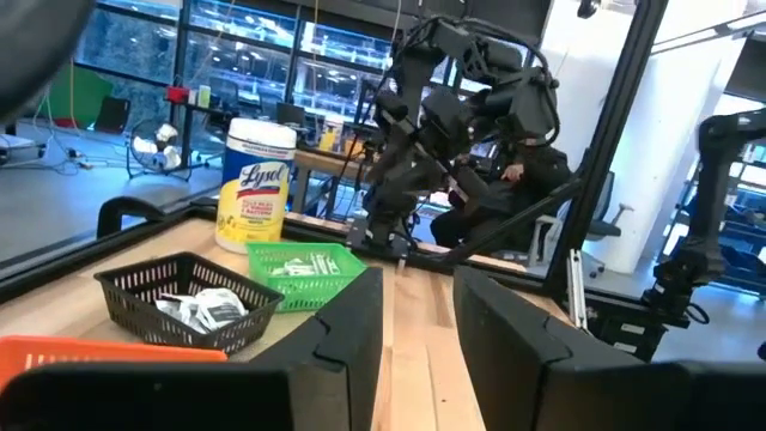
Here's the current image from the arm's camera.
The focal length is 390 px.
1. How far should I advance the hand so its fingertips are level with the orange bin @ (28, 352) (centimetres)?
12.9 centimetres
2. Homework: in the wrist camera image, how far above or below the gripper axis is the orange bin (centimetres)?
down: 12.9 centimetres
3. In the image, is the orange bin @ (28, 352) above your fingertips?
no
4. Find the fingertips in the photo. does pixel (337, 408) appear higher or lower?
lower
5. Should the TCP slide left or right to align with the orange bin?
left
